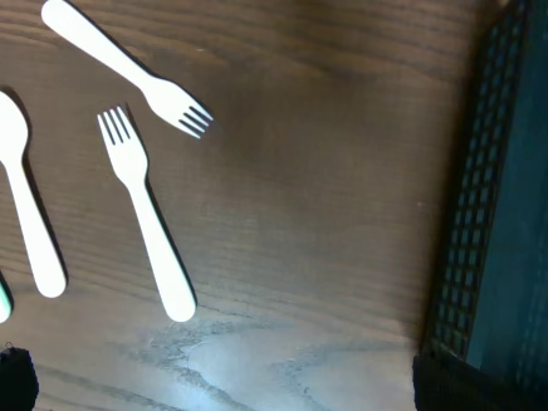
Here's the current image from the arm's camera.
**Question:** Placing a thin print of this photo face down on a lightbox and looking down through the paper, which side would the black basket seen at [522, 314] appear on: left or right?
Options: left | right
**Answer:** left

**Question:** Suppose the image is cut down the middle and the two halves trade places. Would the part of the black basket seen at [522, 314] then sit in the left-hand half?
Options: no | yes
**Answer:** yes

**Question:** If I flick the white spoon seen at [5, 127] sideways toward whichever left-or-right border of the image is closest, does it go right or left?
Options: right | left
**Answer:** left

